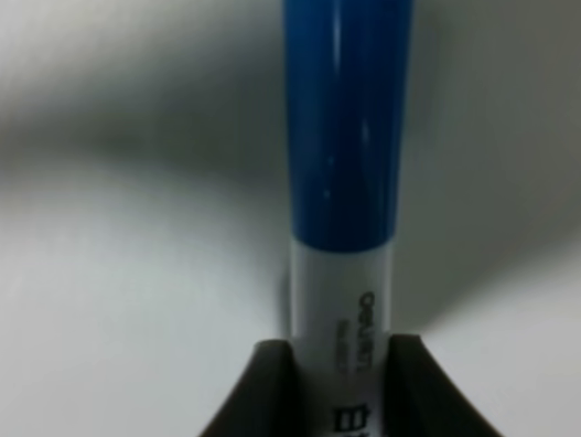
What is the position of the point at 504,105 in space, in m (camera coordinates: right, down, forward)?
(0.035, -0.019, 0.110)

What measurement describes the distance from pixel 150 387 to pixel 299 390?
0.050 meters

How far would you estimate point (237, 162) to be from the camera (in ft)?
0.369

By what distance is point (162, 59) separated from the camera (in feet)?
0.336

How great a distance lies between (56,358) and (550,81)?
0.104 m

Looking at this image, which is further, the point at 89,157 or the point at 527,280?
the point at 527,280

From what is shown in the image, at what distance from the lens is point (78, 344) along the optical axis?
132 mm

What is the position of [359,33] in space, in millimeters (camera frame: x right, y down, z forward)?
(8, -22, 80)

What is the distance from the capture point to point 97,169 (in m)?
0.112

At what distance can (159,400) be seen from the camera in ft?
0.464

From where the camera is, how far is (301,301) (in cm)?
10.0

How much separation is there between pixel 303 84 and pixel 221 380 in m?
0.076

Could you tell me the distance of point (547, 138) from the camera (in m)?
0.114

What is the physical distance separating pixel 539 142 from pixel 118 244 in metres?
0.075

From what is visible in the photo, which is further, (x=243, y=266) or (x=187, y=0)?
(x=243, y=266)

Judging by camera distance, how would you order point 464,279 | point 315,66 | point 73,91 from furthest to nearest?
point 464,279 > point 73,91 > point 315,66

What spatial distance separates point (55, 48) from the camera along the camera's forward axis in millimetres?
100

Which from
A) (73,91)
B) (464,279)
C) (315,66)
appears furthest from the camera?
(464,279)

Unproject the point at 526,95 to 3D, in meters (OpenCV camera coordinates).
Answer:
(0.039, -0.020, 0.109)

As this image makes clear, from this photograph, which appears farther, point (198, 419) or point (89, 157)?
point (198, 419)

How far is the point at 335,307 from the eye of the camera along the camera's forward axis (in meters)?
0.095

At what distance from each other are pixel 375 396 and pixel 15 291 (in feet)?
0.223

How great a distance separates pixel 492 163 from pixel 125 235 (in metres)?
0.065
